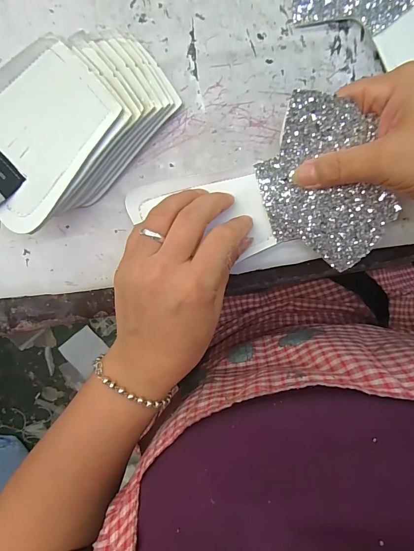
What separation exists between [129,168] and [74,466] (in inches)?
8.62

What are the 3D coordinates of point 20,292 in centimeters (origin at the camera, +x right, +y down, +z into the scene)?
(-15.0, 1.4, 26.5)

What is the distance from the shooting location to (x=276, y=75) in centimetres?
23.9

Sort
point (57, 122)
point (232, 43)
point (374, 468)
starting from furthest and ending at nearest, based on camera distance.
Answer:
1. point (232, 43)
2. point (57, 122)
3. point (374, 468)

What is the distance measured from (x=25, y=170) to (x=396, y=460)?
27.6cm

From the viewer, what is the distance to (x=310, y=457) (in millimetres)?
178

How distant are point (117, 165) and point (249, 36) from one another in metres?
0.131

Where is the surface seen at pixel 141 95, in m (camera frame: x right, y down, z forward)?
(-0.045, -0.122, 0.223)

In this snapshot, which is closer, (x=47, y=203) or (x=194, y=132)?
(x=47, y=203)

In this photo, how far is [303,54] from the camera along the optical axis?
236mm

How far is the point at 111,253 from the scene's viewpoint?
26.2cm

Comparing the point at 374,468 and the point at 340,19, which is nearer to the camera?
the point at 374,468

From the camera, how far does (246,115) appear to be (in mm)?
244

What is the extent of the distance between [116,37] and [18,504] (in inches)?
13.31

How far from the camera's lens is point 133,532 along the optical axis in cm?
18.4

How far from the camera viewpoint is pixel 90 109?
21.3 cm

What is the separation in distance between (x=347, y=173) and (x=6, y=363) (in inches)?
46.63

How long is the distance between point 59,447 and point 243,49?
31.6 cm

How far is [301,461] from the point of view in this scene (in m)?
0.177

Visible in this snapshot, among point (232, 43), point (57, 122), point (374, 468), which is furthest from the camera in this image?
point (232, 43)

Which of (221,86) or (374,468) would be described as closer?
(374,468)

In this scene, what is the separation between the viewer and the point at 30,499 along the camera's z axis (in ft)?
0.780

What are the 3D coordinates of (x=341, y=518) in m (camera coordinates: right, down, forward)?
(0.063, 0.113, 0.154)
